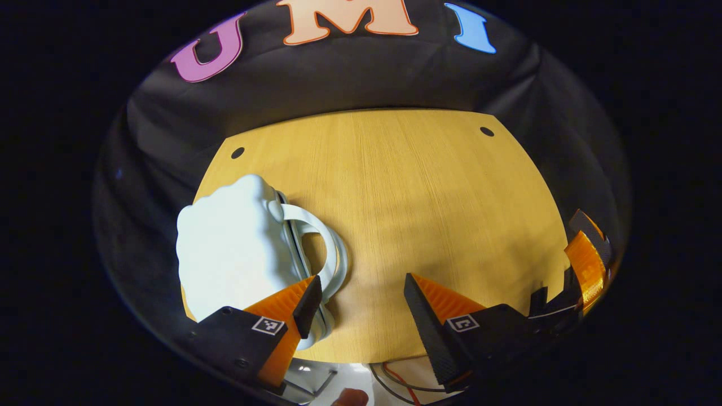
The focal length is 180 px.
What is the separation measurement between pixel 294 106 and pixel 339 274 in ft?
1.927

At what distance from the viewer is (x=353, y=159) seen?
45.1 centimetres

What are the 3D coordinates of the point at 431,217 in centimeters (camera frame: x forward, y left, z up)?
(36.2, -15.3, -2.7)

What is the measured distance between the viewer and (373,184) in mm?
410

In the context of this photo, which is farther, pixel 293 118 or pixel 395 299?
pixel 293 118

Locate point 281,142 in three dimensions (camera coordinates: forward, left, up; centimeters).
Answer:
(51.6, 25.7, 23.6)

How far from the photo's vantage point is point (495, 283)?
0.900ft

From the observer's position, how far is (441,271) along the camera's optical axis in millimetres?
306

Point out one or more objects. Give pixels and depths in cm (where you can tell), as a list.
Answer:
- closed pale-blue suitcase (237,254)
- wooden counter (406,225): 35.8 cm

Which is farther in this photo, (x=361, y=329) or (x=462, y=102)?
(x=462, y=102)

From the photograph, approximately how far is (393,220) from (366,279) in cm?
14.7

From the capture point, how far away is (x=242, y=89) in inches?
14.25

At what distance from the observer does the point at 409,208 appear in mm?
375

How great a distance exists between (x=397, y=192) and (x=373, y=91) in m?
0.386

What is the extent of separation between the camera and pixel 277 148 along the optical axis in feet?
1.648

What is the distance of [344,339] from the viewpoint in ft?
0.827

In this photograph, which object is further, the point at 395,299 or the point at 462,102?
the point at 462,102

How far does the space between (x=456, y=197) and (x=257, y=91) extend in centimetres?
67.6
